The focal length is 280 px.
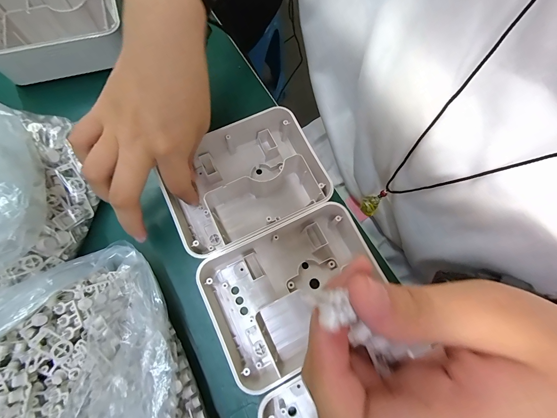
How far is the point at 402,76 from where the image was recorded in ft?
0.60

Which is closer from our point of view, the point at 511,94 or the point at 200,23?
the point at 511,94

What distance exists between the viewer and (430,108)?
6.94 inches

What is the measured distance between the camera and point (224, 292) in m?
0.23

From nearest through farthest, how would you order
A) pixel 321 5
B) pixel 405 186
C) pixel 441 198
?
pixel 441 198
pixel 405 186
pixel 321 5

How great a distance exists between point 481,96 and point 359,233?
0.386 ft

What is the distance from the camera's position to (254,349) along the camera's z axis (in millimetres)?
223

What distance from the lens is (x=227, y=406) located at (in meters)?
0.22

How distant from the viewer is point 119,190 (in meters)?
0.18

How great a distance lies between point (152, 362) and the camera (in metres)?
0.17

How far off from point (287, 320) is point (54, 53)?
32.4 centimetres

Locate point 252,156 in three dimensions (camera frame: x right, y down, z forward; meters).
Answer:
(-0.026, -0.052, 0.272)

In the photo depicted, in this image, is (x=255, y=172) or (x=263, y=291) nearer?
(x=263, y=291)

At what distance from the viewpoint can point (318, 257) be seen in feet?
0.80

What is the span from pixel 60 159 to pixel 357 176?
0.875 ft

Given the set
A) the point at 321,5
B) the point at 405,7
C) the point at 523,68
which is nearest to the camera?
the point at 523,68

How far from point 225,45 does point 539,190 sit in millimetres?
296

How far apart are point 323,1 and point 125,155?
0.684ft

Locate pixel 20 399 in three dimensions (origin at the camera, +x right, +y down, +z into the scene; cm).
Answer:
(-15.6, 11.5, 16.8)

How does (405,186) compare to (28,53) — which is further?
(28,53)

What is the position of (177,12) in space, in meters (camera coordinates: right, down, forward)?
(-0.064, -0.124, 0.175)

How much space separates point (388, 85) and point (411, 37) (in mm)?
31

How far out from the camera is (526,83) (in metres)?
0.14
